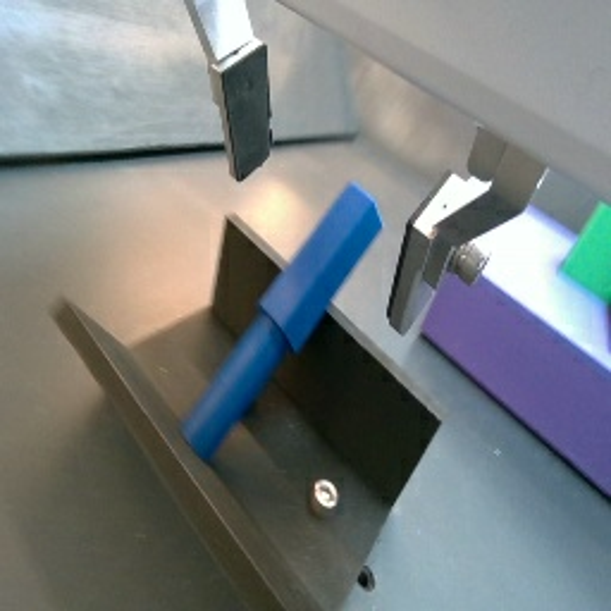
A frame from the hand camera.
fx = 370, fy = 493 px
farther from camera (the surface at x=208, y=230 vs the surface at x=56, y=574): The surface at x=208, y=230
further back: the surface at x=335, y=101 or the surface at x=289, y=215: The surface at x=335, y=101
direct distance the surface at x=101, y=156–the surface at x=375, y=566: 0.281 metres
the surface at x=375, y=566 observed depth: 0.149 metres
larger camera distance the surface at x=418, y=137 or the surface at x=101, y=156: The surface at x=418, y=137
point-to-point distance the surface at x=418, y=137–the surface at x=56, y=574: 0.543 metres
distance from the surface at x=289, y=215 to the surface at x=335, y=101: 0.272 metres
